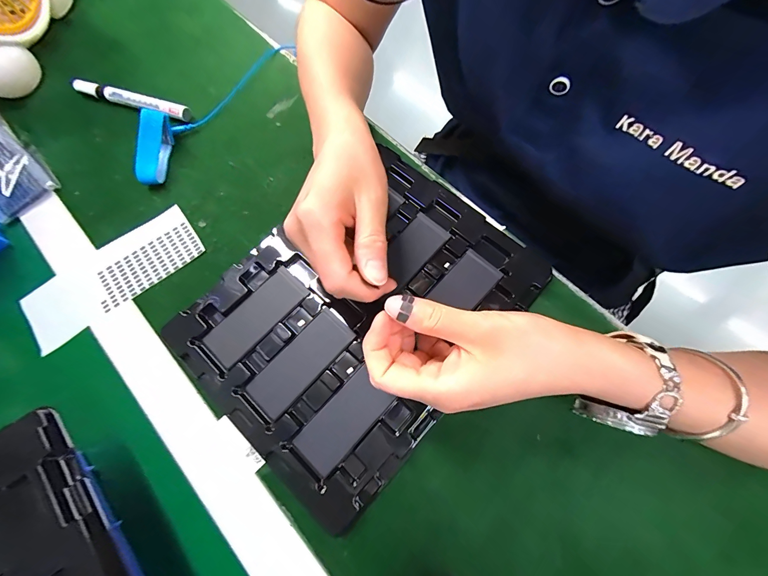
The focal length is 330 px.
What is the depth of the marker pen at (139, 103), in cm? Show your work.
Edges: (71, 83), (192, 115)
Actual size parallel to the image plane ≈ 14.0 cm
Size in the image = sqrt((192 - 71)^2 + (115 - 83)^2) = 125 px
Distance = focal length * actual size / size in the image = 330 * 14.0 / 125 = 37.0 cm
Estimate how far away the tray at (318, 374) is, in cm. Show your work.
Edges: (244, 437), (475, 209)
Actual size parallel to the image plane ≈ 28.4 cm
Size in the image = sqrt((475 - 244)^2 + (437 - 209)^2) = 325 px
Distance = focal length * actual size / size in the image = 330 * 28.4 / 325 = 28.8 cm
